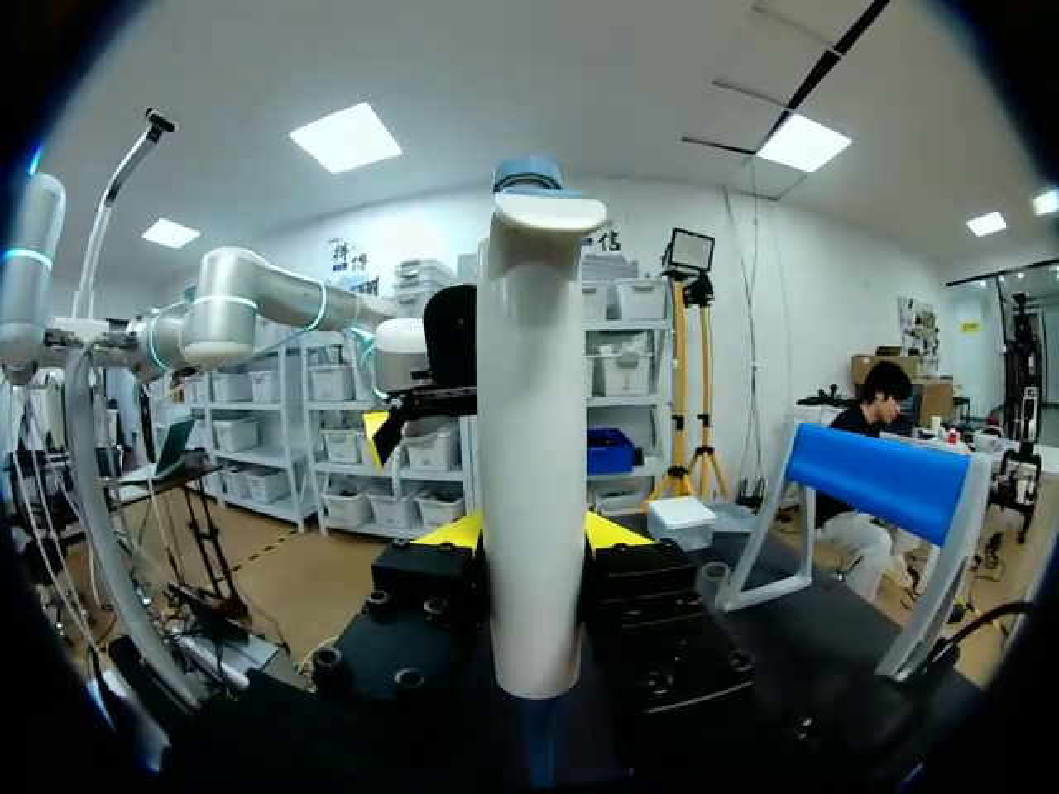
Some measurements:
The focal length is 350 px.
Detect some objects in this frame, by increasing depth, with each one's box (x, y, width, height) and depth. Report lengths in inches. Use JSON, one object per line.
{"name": "blue plastic bin", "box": [587, 428, 47, 47], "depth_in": 71.7}
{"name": "white storage bin", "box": [614, 280, 54, 41], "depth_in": 73.5}
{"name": "white storage bin", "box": [601, 351, 49, 44], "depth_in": 73.5}
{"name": "white storage bin", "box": [581, 281, 28, 42], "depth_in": 75.3}
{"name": "white storage bin", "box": [394, 260, 61, 33], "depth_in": 75.8}
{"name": "white storage bin", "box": [321, 481, 51, 48], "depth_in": 76.5}
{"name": "white storage bin", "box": [404, 425, 54, 46], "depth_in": 76.5}
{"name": "white storage bin", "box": [415, 493, 50, 38], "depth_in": 77.7}
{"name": "white storage bin", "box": [248, 371, 32, 33], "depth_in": 78.1}
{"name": "white storage bin", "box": [309, 366, 45, 36], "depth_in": 78.7}
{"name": "white storage bin", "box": [367, 491, 52, 38], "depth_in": 79.0}
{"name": "white storage bin", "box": [321, 428, 45, 35], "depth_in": 81.4}
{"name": "white storage bin", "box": [243, 468, 47, 35], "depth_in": 85.3}
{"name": "yellow tripod", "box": [647, 270, 83, 231], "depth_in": 89.5}

